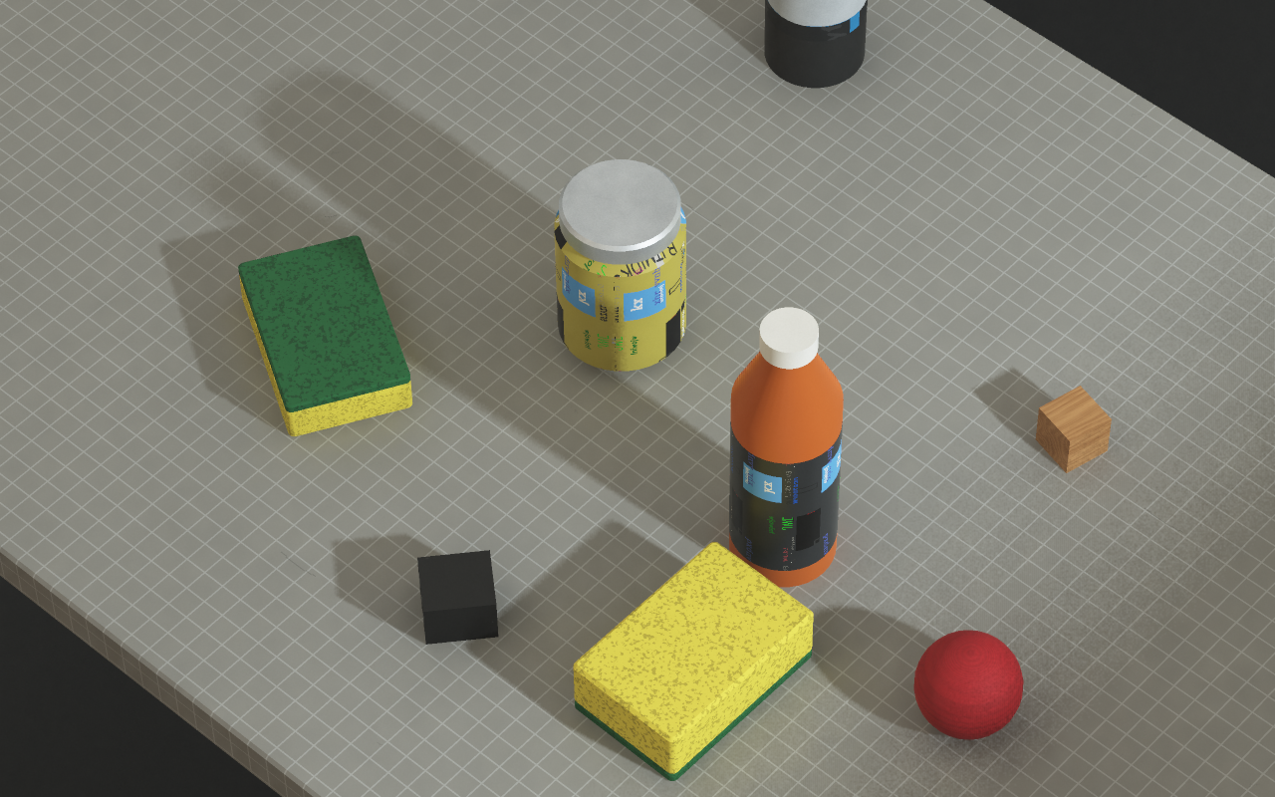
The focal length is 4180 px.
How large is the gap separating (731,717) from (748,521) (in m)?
0.11

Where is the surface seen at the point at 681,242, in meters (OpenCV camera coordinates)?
(0.024, -0.085, 2.283)

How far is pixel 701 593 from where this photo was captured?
2.20m

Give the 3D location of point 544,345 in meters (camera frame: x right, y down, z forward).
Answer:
(-0.052, -0.030, 2.352)

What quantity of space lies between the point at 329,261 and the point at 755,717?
0.38m

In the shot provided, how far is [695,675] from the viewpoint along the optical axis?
2163mm

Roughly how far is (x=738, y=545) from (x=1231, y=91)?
4.163 ft

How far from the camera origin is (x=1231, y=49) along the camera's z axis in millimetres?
3416

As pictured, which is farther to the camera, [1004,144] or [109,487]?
[1004,144]

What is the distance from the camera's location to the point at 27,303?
7.791 feet

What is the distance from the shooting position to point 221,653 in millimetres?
2222

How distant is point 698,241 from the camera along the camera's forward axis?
7.870 feet

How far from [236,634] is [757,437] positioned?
1.002ft

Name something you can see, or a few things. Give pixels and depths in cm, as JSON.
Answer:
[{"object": "jar", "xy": [621, 265], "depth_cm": 226.8}, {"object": "sponge", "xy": [325, 336], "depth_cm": 232.1}]

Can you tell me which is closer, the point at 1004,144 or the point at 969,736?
the point at 969,736

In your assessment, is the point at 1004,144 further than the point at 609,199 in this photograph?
Yes

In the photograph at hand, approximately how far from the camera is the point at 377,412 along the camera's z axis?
7.602 ft

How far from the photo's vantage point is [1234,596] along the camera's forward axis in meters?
2.24
